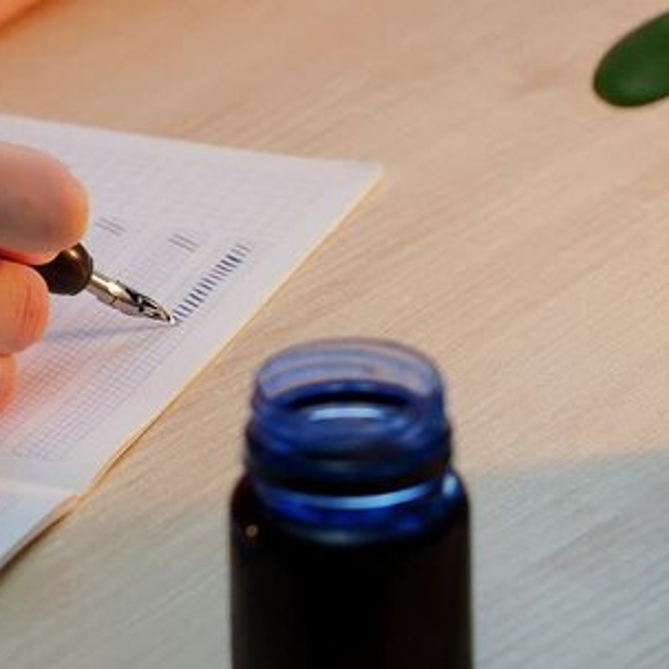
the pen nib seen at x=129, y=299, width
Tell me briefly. Best guess: 0.2in.
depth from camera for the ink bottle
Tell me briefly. Close to 24.8in.
